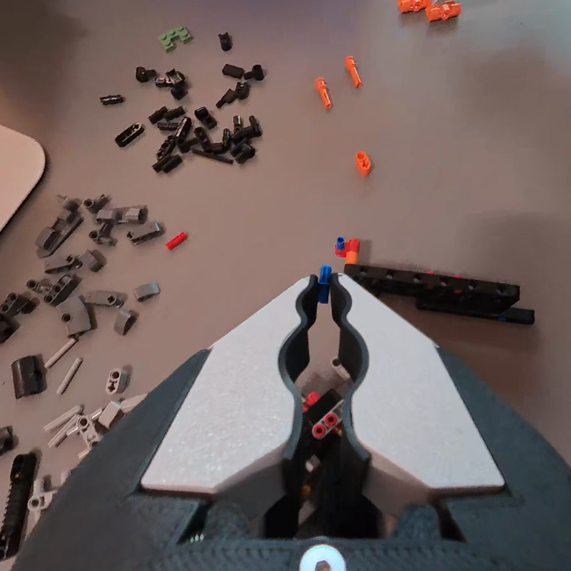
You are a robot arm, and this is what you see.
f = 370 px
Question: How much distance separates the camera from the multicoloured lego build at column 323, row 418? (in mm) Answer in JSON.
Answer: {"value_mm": 182}

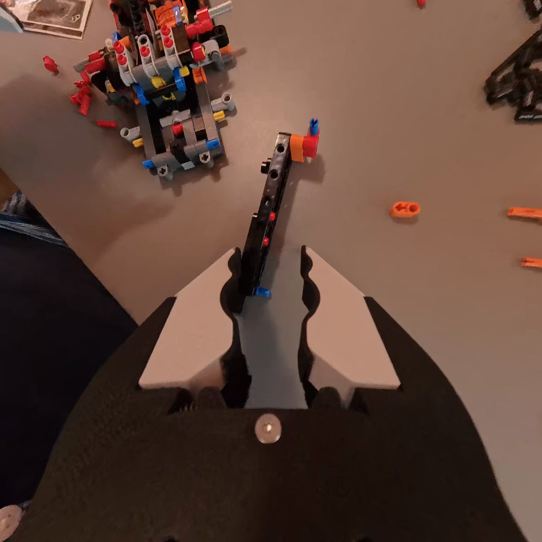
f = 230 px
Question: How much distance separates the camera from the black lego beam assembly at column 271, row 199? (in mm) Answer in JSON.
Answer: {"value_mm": 144}

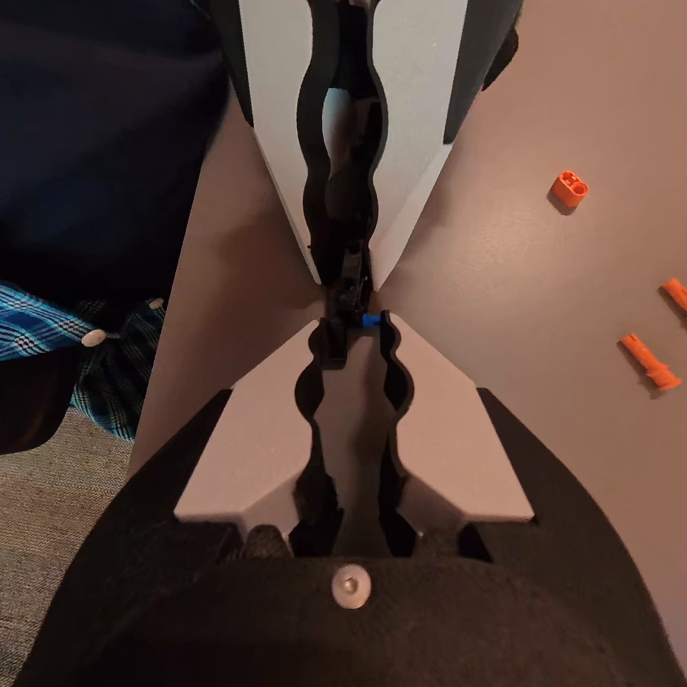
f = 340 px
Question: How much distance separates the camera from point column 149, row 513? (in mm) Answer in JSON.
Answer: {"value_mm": 63}

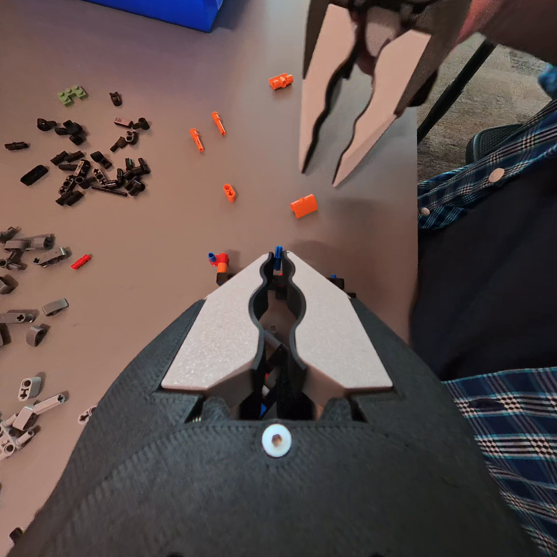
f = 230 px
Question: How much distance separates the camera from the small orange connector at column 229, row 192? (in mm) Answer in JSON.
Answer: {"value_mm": 222}

